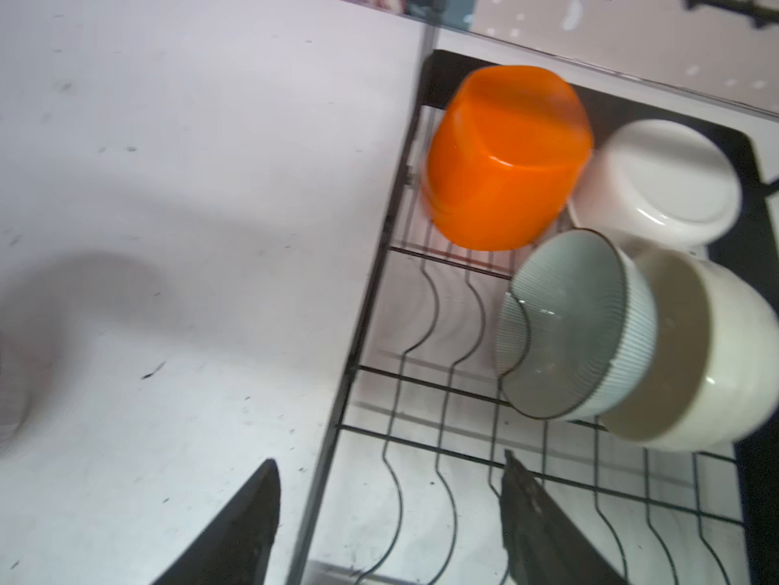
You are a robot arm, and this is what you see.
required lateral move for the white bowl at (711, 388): Right
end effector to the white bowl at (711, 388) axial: 52 mm
